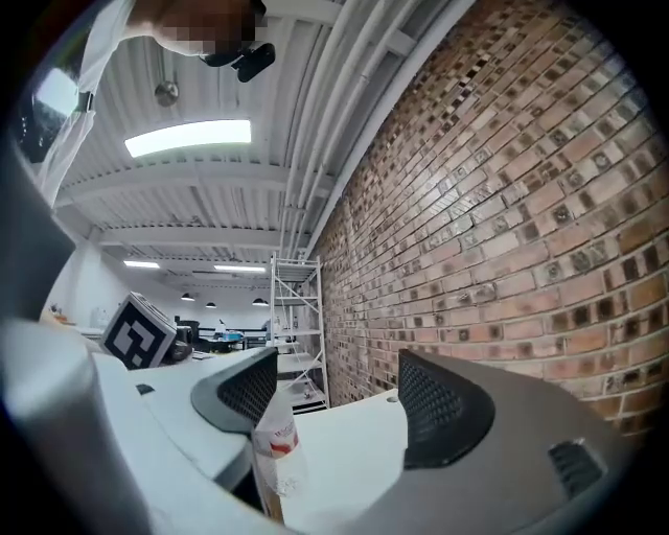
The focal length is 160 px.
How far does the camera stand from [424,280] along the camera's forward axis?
60.7 cm

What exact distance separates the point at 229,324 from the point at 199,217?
9.709 ft

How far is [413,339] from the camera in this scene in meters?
0.635

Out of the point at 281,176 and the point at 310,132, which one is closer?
the point at 310,132

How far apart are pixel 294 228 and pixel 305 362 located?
196.8 centimetres

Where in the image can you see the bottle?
(274, 444)

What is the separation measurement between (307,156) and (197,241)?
8.529 feet

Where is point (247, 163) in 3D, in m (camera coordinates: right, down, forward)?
(-1.085, -1.294, 1.548)

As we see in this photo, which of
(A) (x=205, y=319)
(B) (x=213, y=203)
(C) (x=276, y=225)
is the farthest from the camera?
(A) (x=205, y=319)

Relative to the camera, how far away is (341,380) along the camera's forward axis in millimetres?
1311

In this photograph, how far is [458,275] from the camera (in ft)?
1.536

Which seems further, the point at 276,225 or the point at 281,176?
the point at 276,225

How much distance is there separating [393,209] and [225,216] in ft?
9.367

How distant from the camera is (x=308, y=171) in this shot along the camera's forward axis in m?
1.380

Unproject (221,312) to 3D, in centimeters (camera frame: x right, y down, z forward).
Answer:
(-324.1, 120.9, 376.3)

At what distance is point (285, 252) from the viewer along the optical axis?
3233mm

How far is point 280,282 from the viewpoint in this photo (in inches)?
70.77

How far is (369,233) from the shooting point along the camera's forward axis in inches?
40.28
